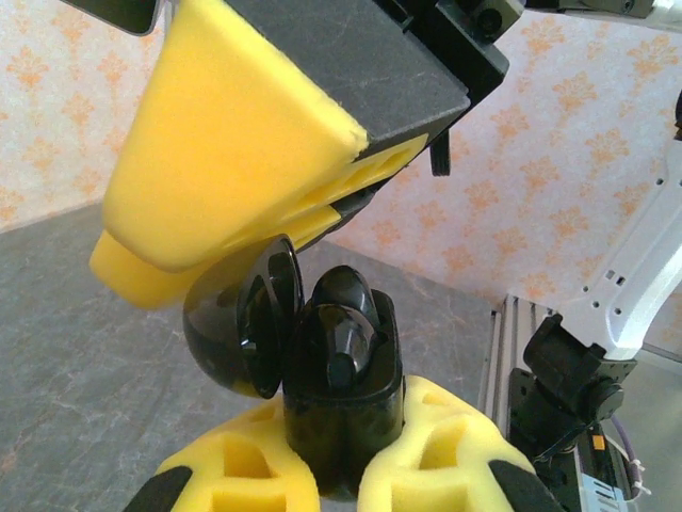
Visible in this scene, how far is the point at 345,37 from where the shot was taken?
0.069 m

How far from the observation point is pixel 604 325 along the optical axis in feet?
1.215

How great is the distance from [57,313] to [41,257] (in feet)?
0.445

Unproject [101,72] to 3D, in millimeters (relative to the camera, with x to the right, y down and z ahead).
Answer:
(-391, -309, 693)

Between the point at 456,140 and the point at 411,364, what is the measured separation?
37.6 cm

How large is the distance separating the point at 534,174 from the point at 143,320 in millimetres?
609

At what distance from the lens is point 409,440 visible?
6.7 cm

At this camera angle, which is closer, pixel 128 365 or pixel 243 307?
pixel 243 307

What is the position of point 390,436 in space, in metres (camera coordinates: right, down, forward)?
(0.009, 0.029, 0.066)

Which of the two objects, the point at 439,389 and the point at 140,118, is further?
the point at 439,389

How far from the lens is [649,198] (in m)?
0.350

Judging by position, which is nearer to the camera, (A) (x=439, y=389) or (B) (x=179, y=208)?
(B) (x=179, y=208)

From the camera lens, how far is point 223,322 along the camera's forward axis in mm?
62

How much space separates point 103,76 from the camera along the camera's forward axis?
70.0 cm

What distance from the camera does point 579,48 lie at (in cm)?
58.1

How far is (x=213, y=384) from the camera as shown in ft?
1.474

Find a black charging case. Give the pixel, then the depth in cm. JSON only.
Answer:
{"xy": [341, 411], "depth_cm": 6.2}

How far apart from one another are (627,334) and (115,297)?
568mm
